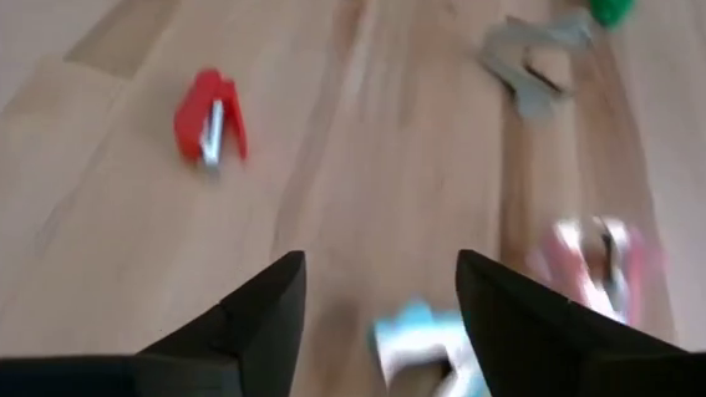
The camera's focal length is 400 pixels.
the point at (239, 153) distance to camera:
7.1 in
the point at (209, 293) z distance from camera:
6.0 in
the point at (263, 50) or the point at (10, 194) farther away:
The point at (263, 50)
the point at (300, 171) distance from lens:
7.2 in
